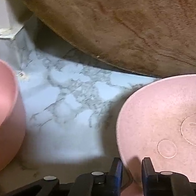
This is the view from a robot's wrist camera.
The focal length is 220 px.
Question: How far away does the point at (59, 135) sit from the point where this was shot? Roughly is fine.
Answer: 201 millimetres

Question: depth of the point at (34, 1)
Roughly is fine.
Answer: 180 millimetres

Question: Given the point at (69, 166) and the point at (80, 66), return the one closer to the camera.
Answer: the point at (69, 166)

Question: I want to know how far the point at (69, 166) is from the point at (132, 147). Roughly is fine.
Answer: 58 millimetres

